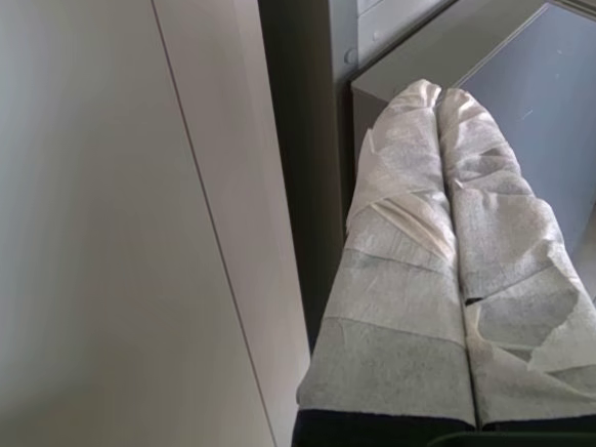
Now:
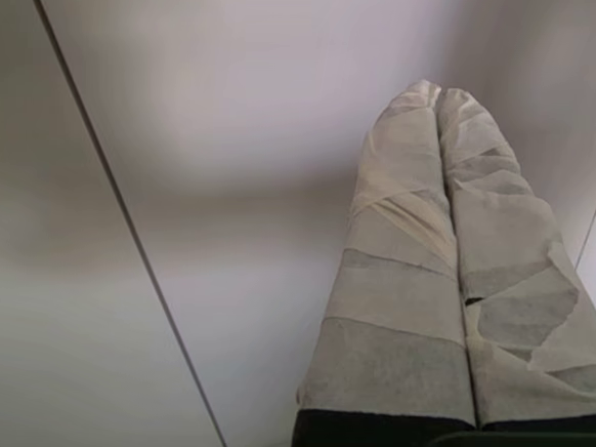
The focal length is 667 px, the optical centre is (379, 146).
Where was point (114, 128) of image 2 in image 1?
out of view
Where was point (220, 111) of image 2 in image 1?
hidden
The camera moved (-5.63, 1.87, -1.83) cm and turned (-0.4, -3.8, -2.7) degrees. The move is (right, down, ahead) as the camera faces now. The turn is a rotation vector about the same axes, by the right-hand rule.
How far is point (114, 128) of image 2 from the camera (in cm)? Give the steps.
Match in image 1: out of view, so can't triangulate
Depth by eye: about 47.5 cm
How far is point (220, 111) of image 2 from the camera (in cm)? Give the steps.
Match in image 1: hidden, so can't triangulate
Depth by eye: about 48.9 cm
